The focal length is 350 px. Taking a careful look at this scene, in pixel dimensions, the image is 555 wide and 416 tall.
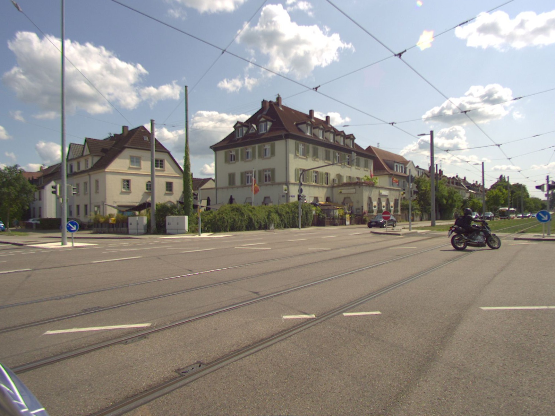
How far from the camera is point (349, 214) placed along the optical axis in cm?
4169

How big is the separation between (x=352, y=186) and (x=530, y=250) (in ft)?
110

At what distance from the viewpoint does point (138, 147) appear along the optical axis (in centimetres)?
4511

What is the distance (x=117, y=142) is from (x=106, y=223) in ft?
59.1

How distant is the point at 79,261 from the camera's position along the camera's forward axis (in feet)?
32.6

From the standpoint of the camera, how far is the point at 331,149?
1821 inches

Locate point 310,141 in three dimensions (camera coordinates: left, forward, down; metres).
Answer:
(-4.13, 42.43, -7.89)

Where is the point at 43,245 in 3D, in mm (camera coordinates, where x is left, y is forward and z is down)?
(11736, 17631, 1835)

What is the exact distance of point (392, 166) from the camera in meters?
63.9

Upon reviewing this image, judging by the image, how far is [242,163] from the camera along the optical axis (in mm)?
43947

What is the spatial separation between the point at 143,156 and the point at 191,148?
1813cm

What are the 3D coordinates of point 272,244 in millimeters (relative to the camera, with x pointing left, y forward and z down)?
(205, 13985, 1443)

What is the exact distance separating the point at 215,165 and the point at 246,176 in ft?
19.4

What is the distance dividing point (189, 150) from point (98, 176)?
1973 cm

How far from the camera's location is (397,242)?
15.0 metres

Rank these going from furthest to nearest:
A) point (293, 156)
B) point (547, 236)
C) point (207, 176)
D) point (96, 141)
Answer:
point (207, 176)
point (96, 141)
point (293, 156)
point (547, 236)

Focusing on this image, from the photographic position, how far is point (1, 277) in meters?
7.81

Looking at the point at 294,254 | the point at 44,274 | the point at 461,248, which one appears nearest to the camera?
the point at 44,274

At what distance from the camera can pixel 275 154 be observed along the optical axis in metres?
40.4

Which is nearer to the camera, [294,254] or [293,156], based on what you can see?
[294,254]

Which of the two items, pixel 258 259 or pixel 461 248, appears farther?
pixel 461 248

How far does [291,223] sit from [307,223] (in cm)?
232

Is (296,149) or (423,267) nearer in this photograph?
(423,267)
